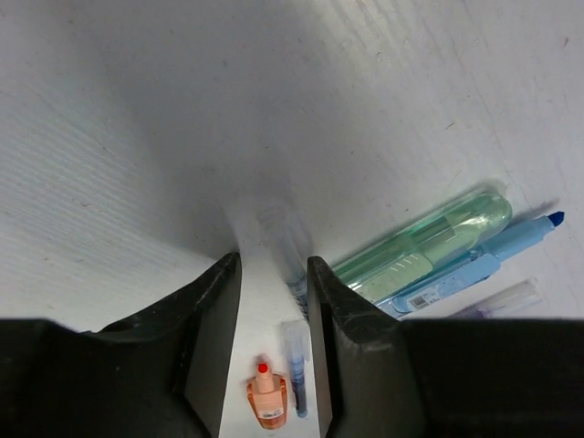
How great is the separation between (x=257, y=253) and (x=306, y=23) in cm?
8.8

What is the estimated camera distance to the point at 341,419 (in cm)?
7.5

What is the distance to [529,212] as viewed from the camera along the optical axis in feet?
0.500

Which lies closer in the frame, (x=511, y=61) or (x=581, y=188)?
(x=511, y=61)

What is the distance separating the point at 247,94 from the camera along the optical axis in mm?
100

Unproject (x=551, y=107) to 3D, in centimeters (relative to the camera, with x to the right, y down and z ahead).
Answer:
(8.7, -3.8, 11.6)

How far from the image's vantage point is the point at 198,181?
0.119 meters

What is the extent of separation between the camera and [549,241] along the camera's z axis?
17.0 cm

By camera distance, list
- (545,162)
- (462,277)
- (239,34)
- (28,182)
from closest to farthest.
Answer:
(239,34) < (28,182) < (545,162) < (462,277)

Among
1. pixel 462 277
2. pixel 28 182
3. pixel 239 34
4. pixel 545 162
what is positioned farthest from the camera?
pixel 462 277

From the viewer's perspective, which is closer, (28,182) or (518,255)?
(28,182)

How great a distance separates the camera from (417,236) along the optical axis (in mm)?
145

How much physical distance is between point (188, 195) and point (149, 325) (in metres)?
0.057

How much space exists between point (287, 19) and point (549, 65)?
0.080 m

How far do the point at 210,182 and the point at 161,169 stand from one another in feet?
0.052

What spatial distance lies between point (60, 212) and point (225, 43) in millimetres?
80

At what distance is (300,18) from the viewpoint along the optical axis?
0.288 feet

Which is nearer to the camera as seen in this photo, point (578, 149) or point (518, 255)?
point (578, 149)

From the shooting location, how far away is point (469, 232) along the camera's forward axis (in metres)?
0.141

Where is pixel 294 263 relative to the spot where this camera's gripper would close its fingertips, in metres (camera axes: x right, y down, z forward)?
(0.009, 0.001, 0.007)

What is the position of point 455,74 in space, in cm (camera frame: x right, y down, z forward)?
(5.0, -4.3, 10.4)

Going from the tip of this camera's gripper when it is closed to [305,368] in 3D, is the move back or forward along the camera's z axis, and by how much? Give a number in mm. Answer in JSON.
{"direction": "forward", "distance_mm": 88}

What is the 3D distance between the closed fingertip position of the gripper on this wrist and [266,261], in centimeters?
0.5

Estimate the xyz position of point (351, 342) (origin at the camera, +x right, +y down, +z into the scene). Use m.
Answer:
(0.010, 0.019, 0.056)

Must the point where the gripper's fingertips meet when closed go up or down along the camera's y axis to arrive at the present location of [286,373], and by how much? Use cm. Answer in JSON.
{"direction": "down", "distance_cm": 8.5}

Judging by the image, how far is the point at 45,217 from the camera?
121 mm

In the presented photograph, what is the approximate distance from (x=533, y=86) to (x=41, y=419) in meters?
0.141
